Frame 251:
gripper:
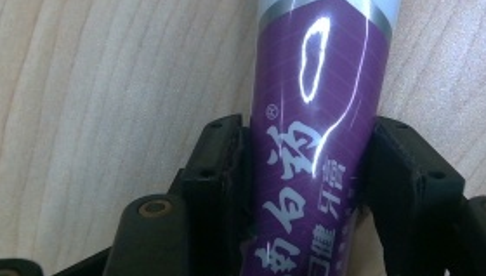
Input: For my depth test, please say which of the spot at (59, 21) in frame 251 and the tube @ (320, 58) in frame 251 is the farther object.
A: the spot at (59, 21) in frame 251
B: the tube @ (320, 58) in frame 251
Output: A: the spot at (59, 21) in frame 251
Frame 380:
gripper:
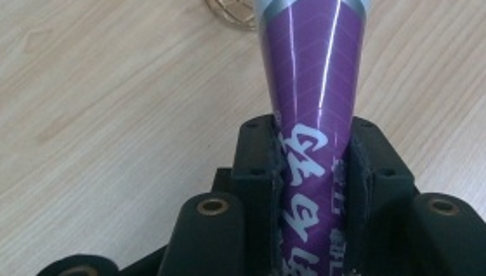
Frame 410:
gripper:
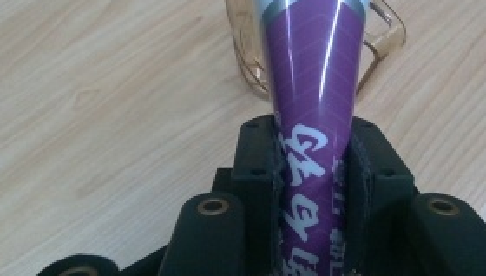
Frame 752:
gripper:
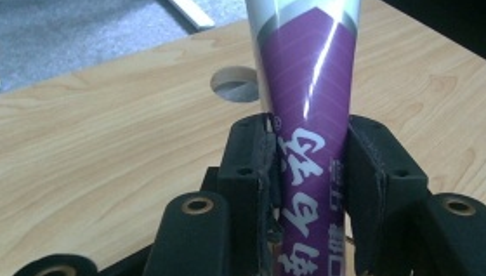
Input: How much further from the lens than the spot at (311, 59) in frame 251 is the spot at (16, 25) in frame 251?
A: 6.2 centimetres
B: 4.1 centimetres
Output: B: 4.1 centimetres
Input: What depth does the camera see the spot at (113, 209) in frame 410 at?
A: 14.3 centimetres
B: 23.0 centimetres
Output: B: 23.0 centimetres
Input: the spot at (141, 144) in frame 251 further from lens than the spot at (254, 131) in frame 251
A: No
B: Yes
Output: B: Yes
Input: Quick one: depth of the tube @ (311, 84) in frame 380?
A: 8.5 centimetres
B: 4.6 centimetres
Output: A: 8.5 centimetres
